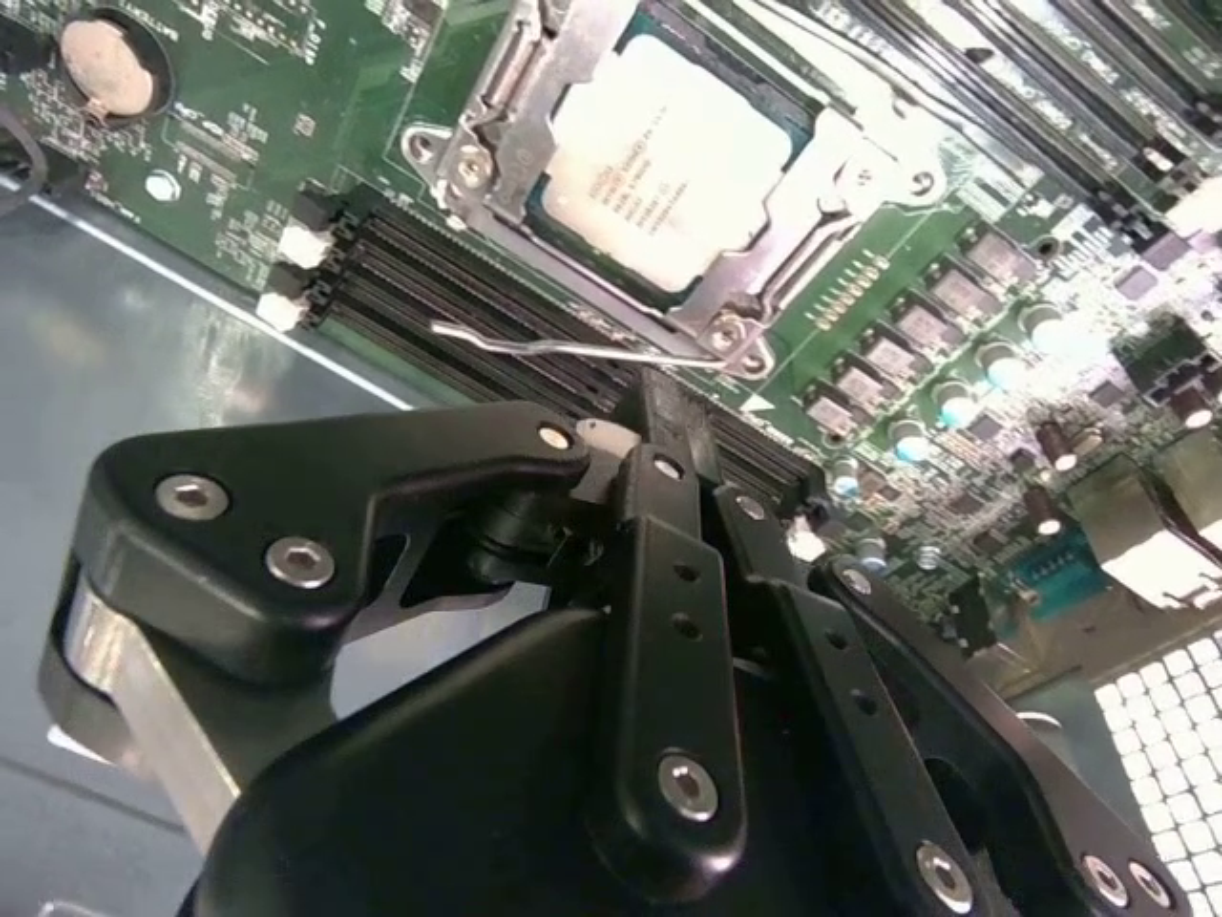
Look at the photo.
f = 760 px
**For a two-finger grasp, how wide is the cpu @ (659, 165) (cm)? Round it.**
5 centimeters or so.

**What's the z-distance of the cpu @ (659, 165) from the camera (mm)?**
158 millimeters, roughly.

